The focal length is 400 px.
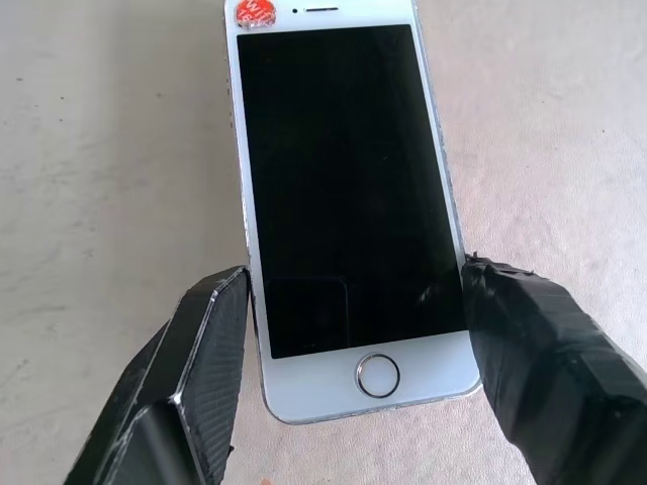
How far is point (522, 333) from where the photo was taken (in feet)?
0.225

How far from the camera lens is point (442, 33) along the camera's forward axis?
13.8 cm

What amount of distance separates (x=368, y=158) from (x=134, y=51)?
8.6cm

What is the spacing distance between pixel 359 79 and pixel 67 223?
0.095 metres

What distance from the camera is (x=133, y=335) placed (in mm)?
113

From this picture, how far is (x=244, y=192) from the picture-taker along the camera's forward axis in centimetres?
10.1

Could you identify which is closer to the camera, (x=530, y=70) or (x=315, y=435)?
(x=315, y=435)

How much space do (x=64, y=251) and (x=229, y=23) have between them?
0.081 m

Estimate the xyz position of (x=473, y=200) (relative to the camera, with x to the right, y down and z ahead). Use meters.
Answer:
(0.049, -0.013, 0.126)

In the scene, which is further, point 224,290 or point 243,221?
point 243,221

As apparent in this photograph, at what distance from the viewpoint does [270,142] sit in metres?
0.104

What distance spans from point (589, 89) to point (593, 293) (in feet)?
0.238

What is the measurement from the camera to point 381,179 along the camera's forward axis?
104mm

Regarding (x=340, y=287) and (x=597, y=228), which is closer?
(x=340, y=287)

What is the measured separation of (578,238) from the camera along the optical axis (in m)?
0.128

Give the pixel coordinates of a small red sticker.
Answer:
(252,13)

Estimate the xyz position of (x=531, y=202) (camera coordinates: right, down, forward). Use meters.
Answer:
(0.069, -0.013, 0.128)

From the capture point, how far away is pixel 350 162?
4.09 inches
